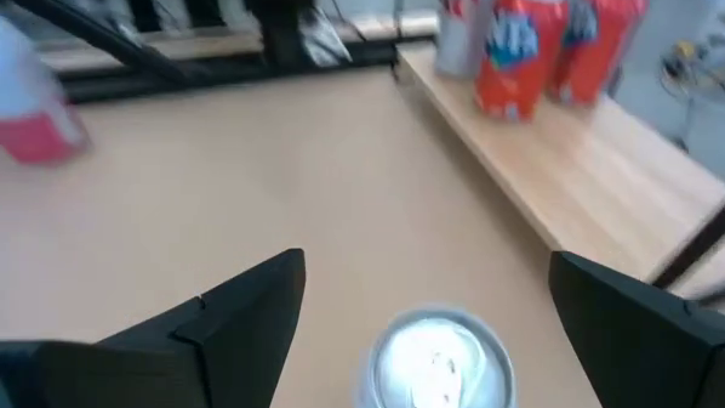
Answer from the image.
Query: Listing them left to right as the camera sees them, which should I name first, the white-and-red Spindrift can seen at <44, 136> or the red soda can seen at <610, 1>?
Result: The white-and-red Spindrift can
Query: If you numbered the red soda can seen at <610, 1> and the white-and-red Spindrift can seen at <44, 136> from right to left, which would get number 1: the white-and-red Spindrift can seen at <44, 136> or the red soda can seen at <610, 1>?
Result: The red soda can
